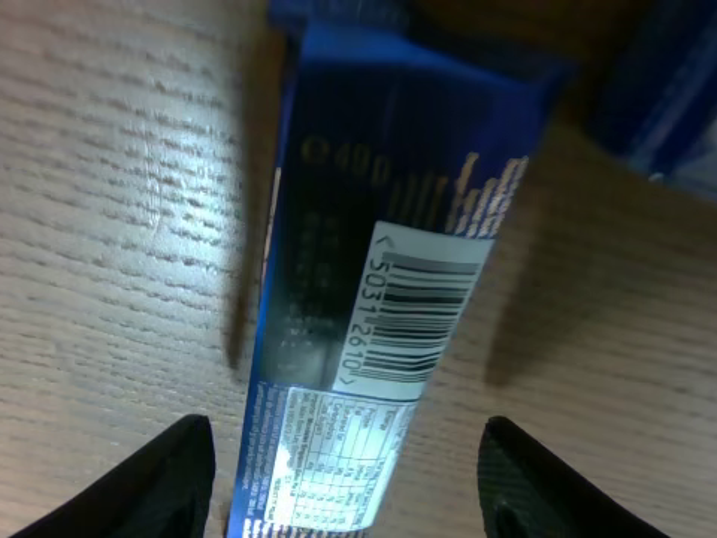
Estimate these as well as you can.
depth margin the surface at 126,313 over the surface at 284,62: 26mm
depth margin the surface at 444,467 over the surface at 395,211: 56mm
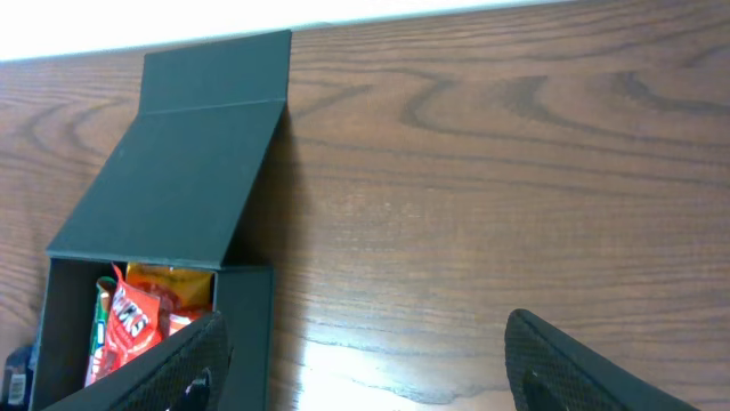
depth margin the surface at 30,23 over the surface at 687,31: 232mm
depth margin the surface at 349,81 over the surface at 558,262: 75mm
